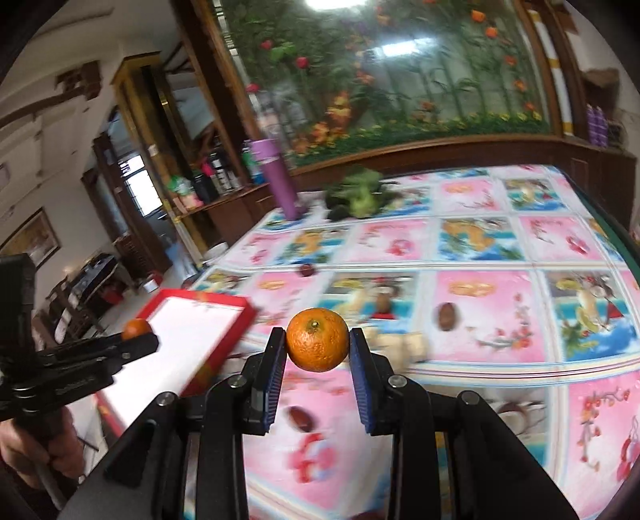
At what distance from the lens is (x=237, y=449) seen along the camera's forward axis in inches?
1.90

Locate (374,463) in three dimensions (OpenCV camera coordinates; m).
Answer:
(0.041, 0.139, 0.134)

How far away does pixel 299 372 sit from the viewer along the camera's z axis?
0.23 m

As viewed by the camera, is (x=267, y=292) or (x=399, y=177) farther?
(x=399, y=177)

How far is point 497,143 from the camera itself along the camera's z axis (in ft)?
2.76

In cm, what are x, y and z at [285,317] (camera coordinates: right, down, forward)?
(-4.1, 6.1, 31.1)

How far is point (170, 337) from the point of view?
340 mm

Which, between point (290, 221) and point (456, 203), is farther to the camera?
point (290, 221)

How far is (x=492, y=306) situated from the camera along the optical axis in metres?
0.20

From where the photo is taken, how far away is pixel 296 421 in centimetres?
18.5

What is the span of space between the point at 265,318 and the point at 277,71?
148.3 cm

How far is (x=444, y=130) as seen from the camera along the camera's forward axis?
3.238ft

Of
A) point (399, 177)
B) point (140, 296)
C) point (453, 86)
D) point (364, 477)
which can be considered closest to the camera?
point (364, 477)

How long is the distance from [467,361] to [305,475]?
6.39 inches

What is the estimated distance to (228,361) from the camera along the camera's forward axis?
0.28 metres

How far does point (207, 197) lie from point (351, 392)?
5.952 ft

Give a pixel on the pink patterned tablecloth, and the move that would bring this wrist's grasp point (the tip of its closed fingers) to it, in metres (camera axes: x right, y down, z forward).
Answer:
[491, 320], offset (0.168, 0.012, 0.062)

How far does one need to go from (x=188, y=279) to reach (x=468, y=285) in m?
2.56

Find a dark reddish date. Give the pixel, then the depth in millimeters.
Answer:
(300, 417), 187 millimeters
